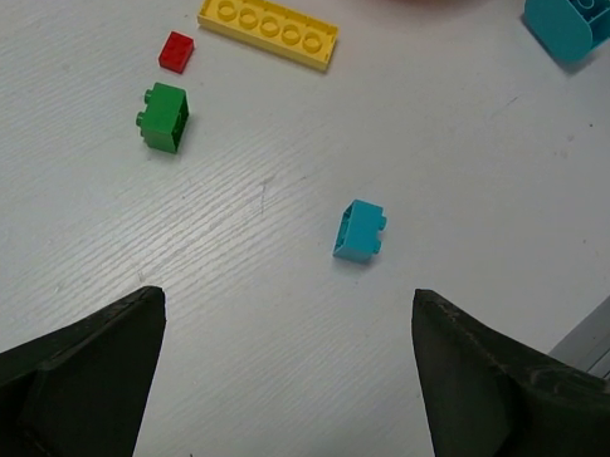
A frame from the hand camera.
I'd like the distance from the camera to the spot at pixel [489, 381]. about 85 mm
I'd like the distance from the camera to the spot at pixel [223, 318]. about 308 mm
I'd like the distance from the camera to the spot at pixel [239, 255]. about 319 mm
